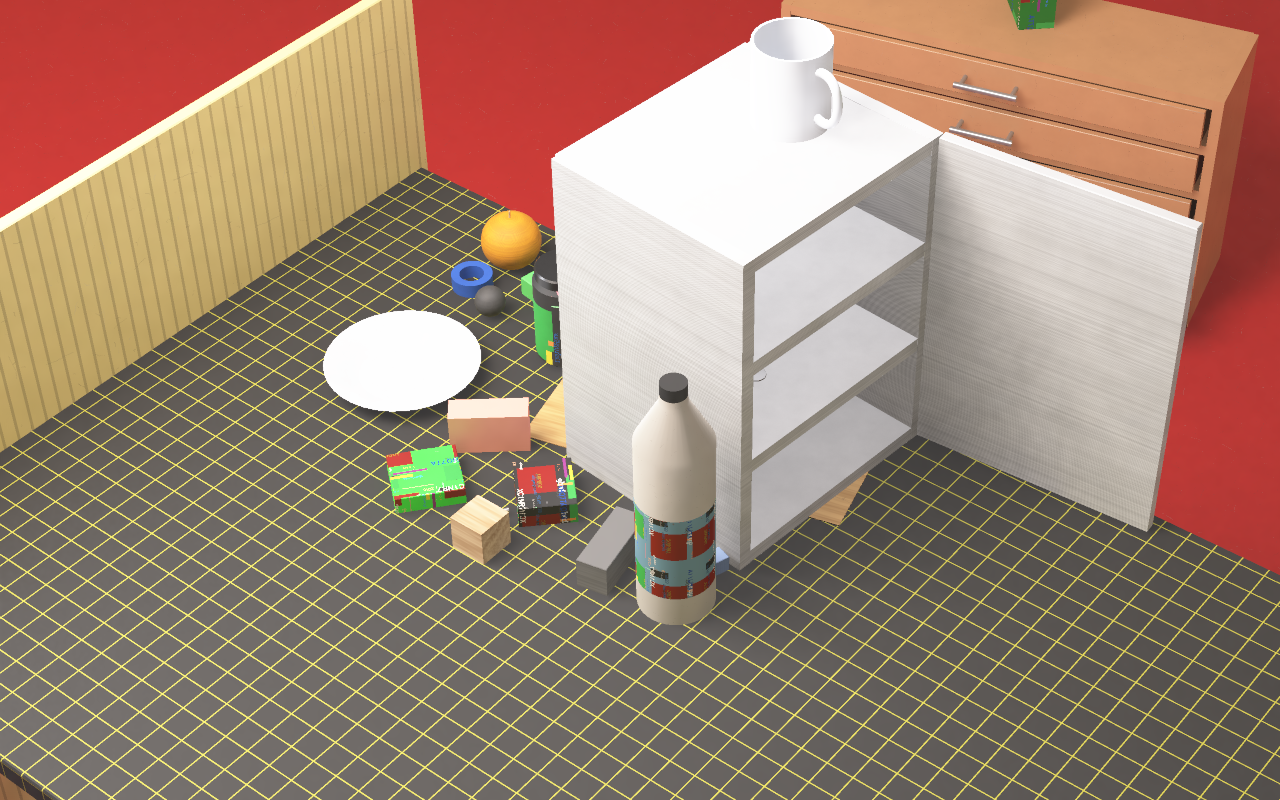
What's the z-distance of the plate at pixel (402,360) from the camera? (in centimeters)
294 centimetres
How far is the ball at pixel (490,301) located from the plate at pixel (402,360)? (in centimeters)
14 centimetres
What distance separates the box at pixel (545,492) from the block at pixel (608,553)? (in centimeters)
13 centimetres
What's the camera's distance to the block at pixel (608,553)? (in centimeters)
262 centimetres
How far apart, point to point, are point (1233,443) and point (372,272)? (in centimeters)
152 centimetres
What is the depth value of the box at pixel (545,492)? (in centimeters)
271 centimetres
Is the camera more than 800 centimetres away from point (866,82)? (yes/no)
no
